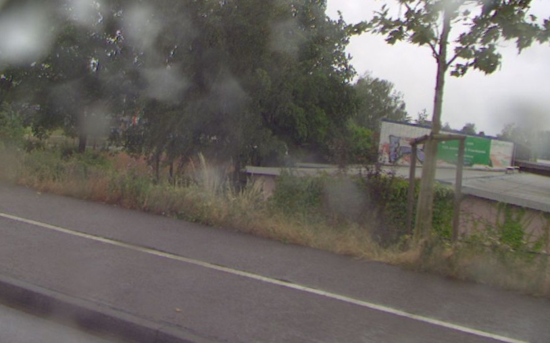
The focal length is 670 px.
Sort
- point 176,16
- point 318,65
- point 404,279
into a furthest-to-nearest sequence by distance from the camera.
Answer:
point 318,65, point 176,16, point 404,279

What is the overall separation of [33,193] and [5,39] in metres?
43.3

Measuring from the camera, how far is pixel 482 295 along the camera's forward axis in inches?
290

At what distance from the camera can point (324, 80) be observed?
5096 centimetres

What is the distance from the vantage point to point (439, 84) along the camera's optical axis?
928 centimetres

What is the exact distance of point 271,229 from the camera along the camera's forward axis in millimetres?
8889

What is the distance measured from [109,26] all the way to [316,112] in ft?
58.3

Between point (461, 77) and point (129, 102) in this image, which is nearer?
point (461, 77)

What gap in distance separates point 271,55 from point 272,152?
32.1 feet

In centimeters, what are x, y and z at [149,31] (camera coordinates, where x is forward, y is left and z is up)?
(3533, 684, 731)

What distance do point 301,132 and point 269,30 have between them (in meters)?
14.2

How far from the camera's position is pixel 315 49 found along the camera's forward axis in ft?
175

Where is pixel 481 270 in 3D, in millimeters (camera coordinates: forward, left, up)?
(7795, -2209, -1027)

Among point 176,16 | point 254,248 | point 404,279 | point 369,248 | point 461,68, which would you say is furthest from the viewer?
point 176,16

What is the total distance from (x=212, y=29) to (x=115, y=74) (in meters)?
9.65

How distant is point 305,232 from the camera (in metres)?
8.77

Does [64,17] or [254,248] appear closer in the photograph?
[254,248]

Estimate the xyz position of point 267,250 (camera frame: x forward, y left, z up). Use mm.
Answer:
(8061, 121, -906)

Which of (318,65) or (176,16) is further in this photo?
(318,65)

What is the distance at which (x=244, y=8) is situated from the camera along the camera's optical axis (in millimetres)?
39599

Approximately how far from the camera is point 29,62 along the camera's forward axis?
149 ft

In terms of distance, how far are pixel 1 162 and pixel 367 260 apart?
7.04 m

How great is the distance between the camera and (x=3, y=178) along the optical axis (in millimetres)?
10821
